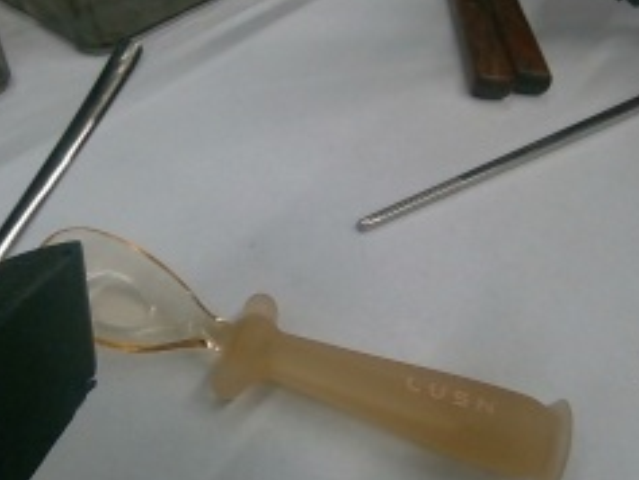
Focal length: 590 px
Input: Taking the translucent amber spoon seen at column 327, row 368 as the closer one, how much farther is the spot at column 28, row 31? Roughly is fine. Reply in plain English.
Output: By about 90 mm.
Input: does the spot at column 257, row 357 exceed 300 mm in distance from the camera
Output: No
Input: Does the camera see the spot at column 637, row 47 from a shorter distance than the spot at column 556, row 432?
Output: No
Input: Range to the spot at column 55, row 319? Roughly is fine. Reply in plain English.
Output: Somewhere near 77 mm.
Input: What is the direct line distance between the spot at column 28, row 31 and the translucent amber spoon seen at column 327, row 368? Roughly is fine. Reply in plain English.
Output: 185 mm or so.
